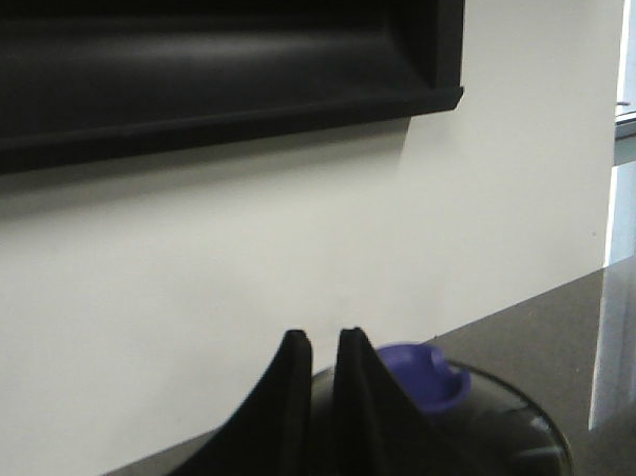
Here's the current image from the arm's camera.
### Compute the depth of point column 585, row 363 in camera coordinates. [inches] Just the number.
23.7

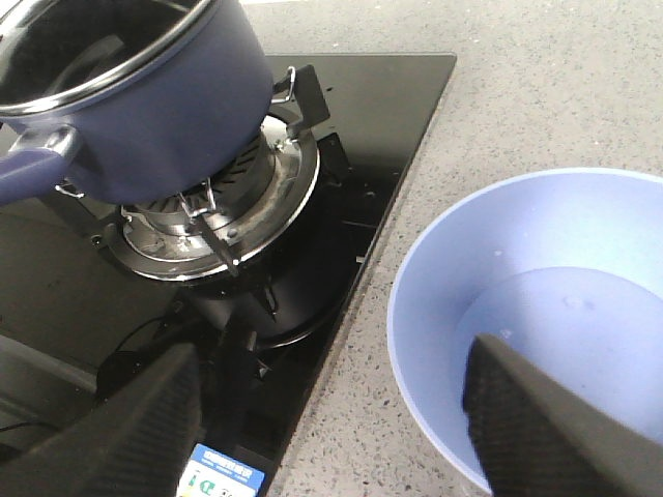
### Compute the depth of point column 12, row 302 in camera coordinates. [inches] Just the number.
15.5

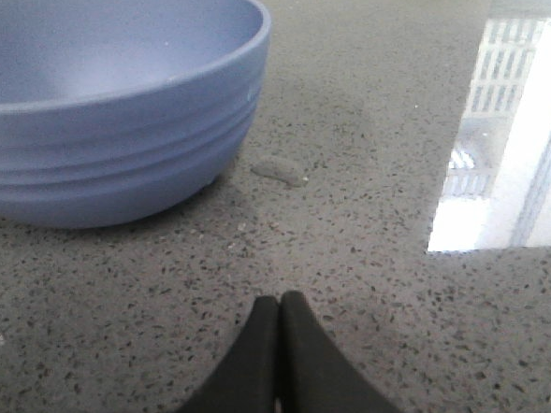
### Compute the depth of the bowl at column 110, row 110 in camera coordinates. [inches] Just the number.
5.1

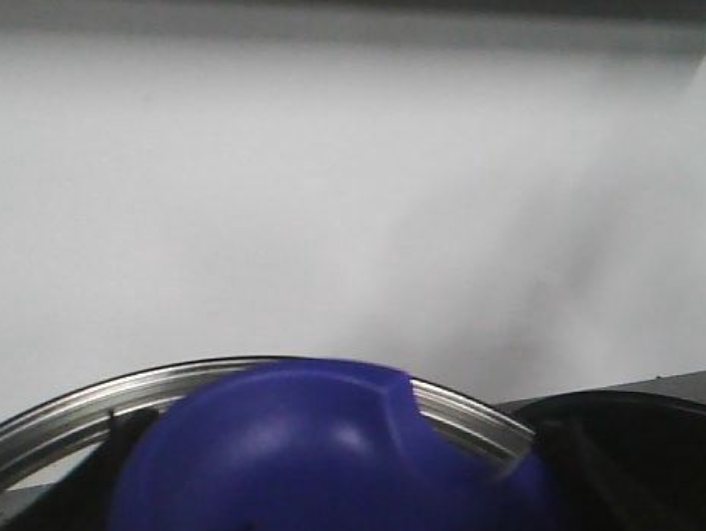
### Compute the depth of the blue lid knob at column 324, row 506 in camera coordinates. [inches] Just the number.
4.1

